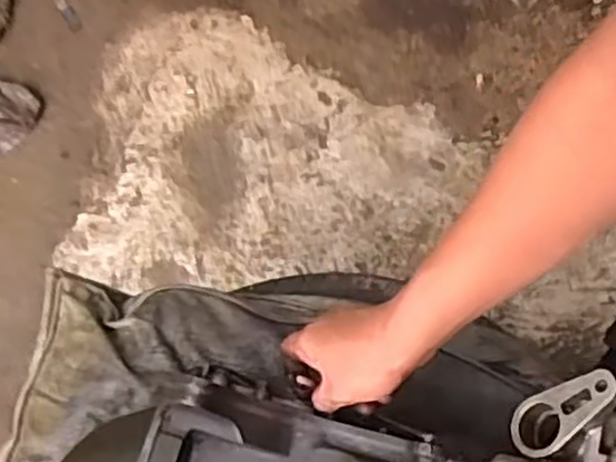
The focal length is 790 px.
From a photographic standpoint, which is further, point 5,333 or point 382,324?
point 5,333

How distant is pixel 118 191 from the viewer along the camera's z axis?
1.42 meters

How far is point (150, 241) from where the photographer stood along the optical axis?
1389 mm

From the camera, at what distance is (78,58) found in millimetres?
1491

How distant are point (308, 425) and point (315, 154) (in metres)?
0.88

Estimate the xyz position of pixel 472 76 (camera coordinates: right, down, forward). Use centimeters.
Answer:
(29.7, -27.9, 141.0)

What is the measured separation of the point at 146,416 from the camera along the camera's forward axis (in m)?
0.65

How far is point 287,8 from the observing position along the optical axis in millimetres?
1483

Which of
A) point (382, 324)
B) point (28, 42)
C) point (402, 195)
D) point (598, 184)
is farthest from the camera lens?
point (28, 42)

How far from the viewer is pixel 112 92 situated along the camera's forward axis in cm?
147.7

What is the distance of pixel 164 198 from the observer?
1.41 m

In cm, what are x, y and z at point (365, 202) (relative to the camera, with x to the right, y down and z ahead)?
(10.1, -4.9, 136.7)

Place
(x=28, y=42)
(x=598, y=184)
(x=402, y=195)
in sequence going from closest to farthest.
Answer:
(x=598, y=184) < (x=402, y=195) < (x=28, y=42)

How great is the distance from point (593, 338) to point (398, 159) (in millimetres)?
454

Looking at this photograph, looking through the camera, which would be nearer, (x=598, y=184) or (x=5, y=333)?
(x=598, y=184)

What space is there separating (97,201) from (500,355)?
0.87 metres

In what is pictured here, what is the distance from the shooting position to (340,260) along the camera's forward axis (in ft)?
4.39

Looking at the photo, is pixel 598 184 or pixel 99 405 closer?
pixel 598 184

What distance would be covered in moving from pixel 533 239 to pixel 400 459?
19.3cm

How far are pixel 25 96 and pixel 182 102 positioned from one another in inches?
10.64

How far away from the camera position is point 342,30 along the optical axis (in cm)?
146.9

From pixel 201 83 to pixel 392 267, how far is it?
47.6cm

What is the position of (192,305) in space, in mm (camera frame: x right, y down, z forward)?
(-106, 70, 749)
